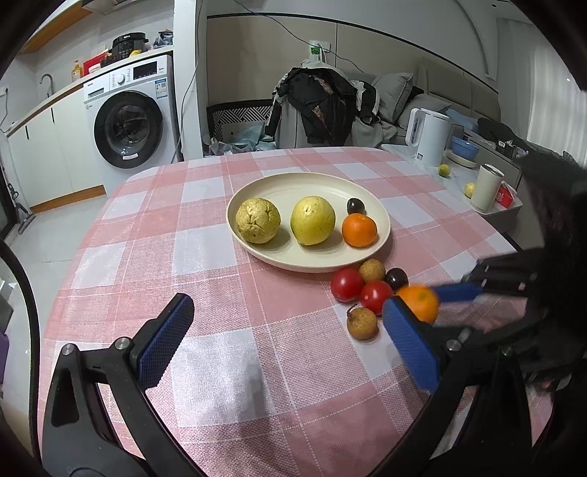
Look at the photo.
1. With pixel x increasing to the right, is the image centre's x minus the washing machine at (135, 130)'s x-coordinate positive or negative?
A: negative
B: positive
B
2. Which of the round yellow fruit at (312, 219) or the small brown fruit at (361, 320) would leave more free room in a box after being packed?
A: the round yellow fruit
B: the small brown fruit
B
